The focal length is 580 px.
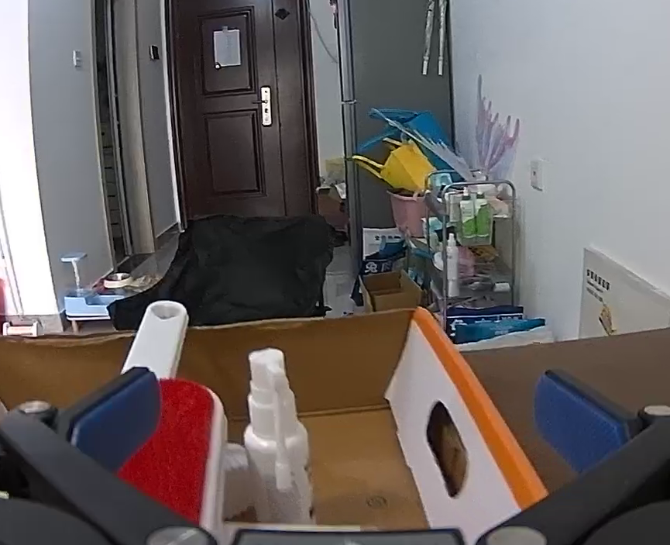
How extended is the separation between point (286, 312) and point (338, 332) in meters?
1.214

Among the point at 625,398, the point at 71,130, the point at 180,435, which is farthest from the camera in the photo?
the point at 71,130

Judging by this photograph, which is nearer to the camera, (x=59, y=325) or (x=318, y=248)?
(x=318, y=248)

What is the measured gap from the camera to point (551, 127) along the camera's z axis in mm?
1516

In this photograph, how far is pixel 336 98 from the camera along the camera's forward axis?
14.521ft

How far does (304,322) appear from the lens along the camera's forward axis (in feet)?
1.187

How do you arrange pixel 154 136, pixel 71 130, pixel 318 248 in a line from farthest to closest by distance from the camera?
pixel 154 136 → pixel 71 130 → pixel 318 248

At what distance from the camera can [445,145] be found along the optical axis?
86.48 inches

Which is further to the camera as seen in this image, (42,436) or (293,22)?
(293,22)

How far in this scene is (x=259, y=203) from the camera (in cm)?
465.7

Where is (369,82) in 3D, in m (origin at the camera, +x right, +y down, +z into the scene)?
(0.168, -0.945, 2.772)

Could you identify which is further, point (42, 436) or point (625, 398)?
point (625, 398)

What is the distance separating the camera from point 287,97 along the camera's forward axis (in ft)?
14.528

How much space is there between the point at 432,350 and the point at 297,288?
1.277 metres

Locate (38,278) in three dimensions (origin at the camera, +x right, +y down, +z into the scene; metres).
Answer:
(-1.432, 0.047, 2.529)

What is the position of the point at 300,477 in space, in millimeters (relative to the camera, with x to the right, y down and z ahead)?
(-16, 92, 247)

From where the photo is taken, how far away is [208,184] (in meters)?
4.607

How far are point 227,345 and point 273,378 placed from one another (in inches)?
5.34

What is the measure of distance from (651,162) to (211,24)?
4.063 meters

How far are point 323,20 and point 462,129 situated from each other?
2.186m

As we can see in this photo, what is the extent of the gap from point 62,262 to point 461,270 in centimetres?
193.7

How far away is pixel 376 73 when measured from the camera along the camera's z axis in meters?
2.758

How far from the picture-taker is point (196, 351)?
14.22 inches
